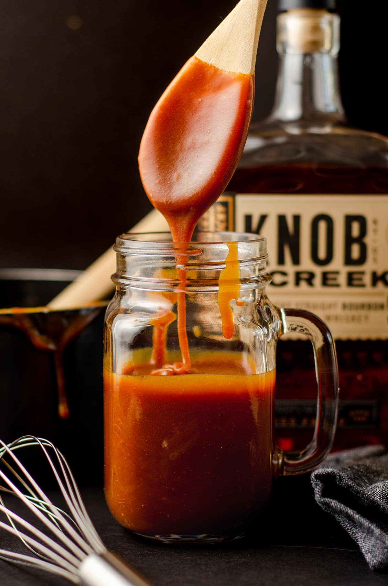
<question>does the jar handle at x=323, y=389 sit further than 0.9 m away from the lens
(Y/N)</question>
<answer>N</answer>
<question>Tell me the distance from the viewpoint to the threaded jar neck at x=188, y=261. (Unit: m)</question>
<answer>0.437 m</answer>
<question>Roughly how far is the jar handle at x=323, y=389 from the spot at x=16, y=290 in the actual scene, in m?</question>
<answer>0.188 m</answer>
<question>Estimate the camera's range to the glass mason jar mug. (Unit: m)</question>
<answer>0.430 m</answer>
<question>Which one's nearer, the spot at x=208, y=164 or the spot at x=186, y=42?</question>
<answer>The spot at x=208, y=164</answer>
<question>At what distance from the camera does the jar rim appear, in m?</question>
<answer>0.492 m</answer>
<question>please estimate depth for the spot at x=16, y=290
(Unit: m)</question>
<answer>0.560 m</answer>
